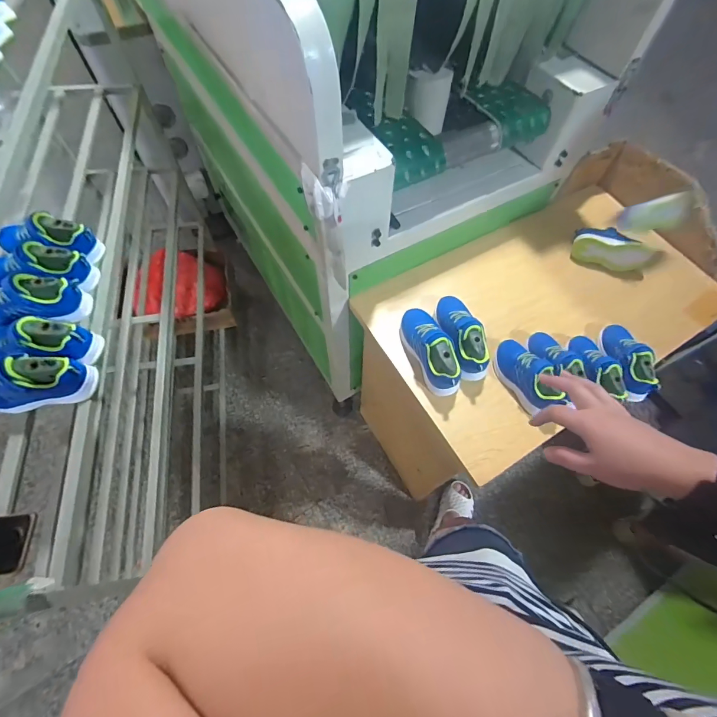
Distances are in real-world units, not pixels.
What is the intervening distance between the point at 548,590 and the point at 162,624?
1.445m

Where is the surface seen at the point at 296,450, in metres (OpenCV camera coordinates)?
(-0.228, 0.339, 1.382)

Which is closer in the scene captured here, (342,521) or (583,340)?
(583,340)

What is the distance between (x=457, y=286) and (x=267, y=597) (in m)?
0.843

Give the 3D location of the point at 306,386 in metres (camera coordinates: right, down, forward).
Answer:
(-0.208, 0.112, 1.501)

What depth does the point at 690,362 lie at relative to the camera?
1.232 meters

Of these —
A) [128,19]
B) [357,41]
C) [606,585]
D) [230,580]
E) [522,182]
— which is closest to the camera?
[230,580]

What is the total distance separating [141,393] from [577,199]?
1.374 m

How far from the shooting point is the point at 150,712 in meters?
0.129

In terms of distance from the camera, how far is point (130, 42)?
1189 millimetres

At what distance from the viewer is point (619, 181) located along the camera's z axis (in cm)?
93.5

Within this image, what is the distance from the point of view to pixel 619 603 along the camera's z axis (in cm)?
112.4

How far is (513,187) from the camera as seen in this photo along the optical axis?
85.3cm

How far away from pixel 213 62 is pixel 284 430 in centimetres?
109.0

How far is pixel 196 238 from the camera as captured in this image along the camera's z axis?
4.563 feet

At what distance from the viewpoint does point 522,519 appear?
1282 millimetres

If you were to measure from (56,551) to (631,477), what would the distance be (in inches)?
27.86

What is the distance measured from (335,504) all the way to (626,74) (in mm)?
1378

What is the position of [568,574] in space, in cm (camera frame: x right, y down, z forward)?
(70.0, 72.0, 120.6)

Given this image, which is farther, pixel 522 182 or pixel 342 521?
pixel 342 521

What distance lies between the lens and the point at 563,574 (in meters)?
1.209

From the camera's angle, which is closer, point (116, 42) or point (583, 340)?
point (583, 340)

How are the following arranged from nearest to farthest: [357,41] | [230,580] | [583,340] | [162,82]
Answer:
1. [230,580]
2. [357,41]
3. [583,340]
4. [162,82]
